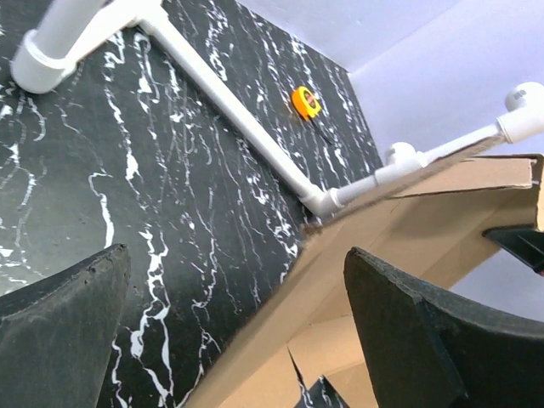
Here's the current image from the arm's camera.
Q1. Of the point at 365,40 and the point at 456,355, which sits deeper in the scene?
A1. Between the point at 365,40 and the point at 456,355, the more distant from the lens is the point at 365,40.

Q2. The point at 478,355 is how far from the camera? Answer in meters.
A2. The distance between the camera and the point at 478,355 comes out to 0.068m.

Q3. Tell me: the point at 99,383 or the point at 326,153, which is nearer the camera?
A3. Measured from the camera, the closer of the point at 99,383 and the point at 326,153 is the point at 99,383.

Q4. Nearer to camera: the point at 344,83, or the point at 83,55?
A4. Out of the point at 344,83 and the point at 83,55, closest to the camera is the point at 83,55.

